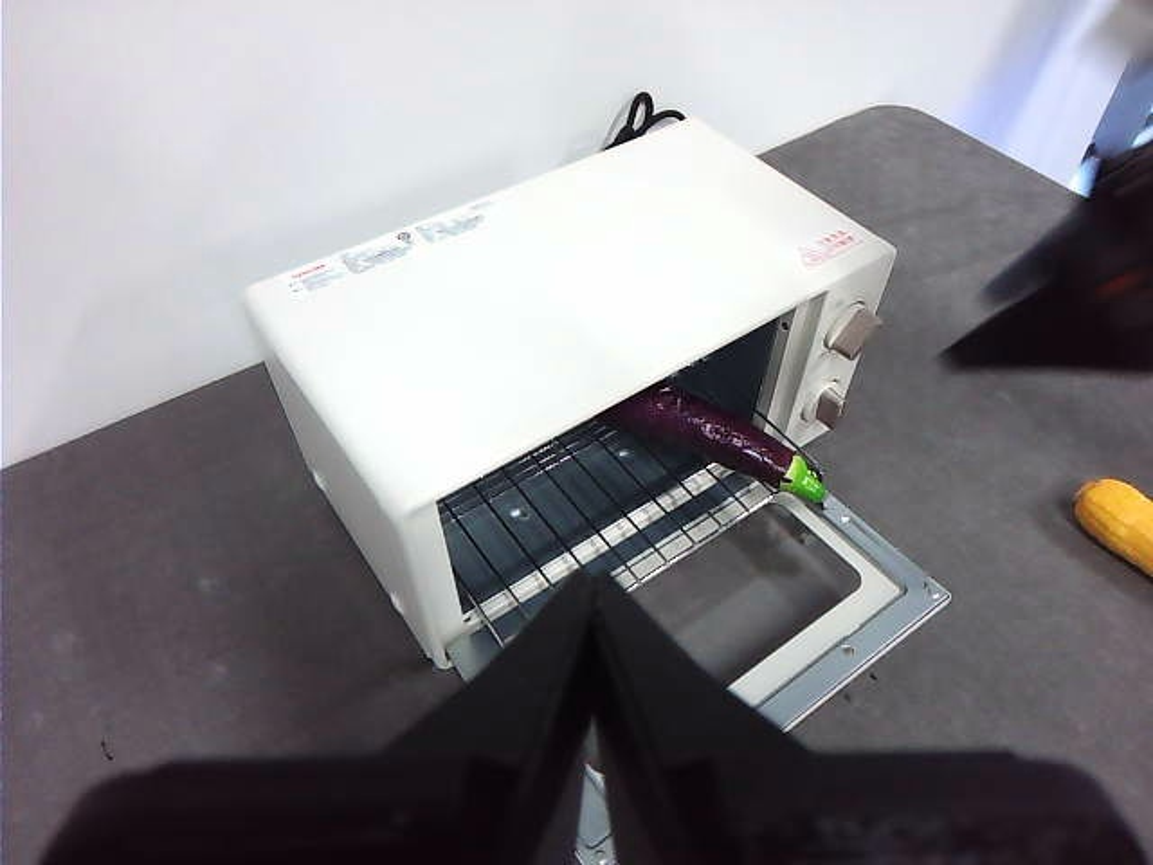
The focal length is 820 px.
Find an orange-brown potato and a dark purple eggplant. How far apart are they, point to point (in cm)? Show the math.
Orange-brown potato: pixel (1117, 523), depth ≈ 59.7 cm
Dark purple eggplant: pixel (712, 431), depth ≈ 54.8 cm
Gap across the image ≈ 30.8 cm
Depth gap = 59.7 - 54.8 = 4.9 cm
Total distance = sqrt(gap across the image^2 + depth gap^2) = sqrt(30.8^2 + 4.9^2) = 31.2 cm
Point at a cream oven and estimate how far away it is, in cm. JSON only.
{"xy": [543, 291], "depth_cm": 49.7}
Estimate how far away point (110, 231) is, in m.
0.61
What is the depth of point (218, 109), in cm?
59.6
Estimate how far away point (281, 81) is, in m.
0.61
